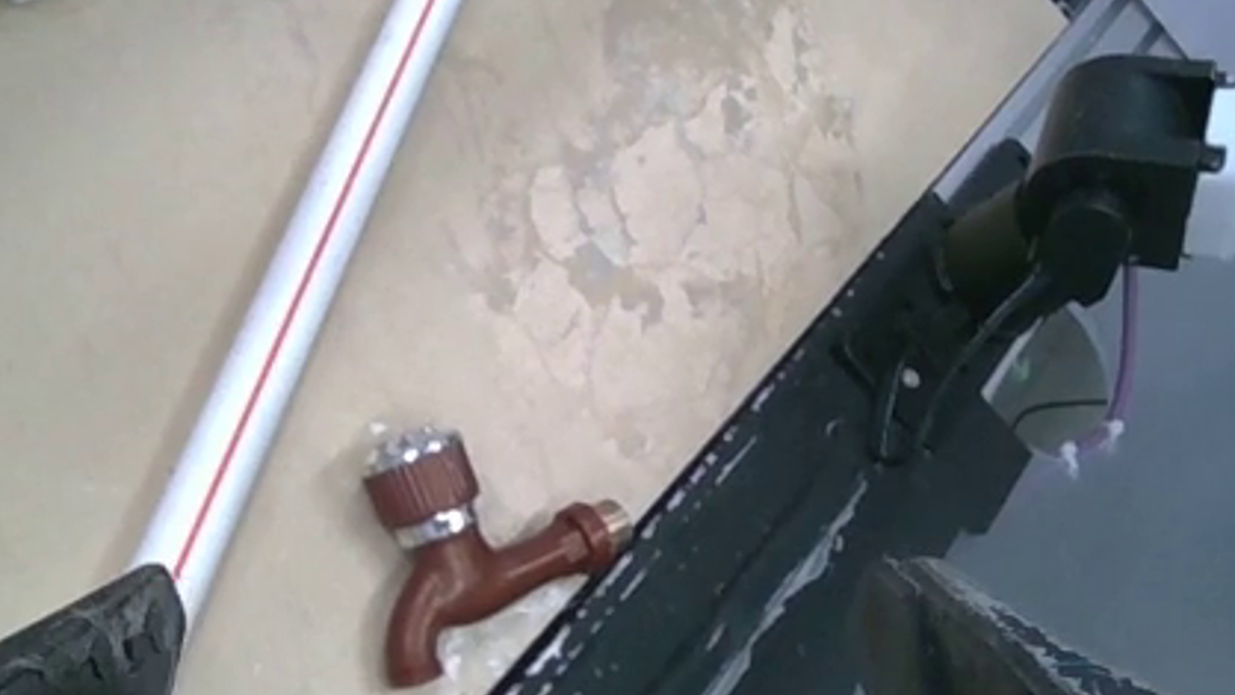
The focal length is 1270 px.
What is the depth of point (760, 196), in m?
0.603
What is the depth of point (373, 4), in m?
0.535
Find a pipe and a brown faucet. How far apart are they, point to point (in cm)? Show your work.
Pipe: at (187, 539), depth ≈ 40.2 cm
Brown faucet: at (474, 578), depth ≈ 44.6 cm
Gap across the image ≈ 8.8 cm
Depth gap = 44.6 − 40.2 = 4.4 cm
Distance = √(gap across the image² + depth gap²) = √(8.8² + 4.4²) = 9.8 cm
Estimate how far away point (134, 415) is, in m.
0.430
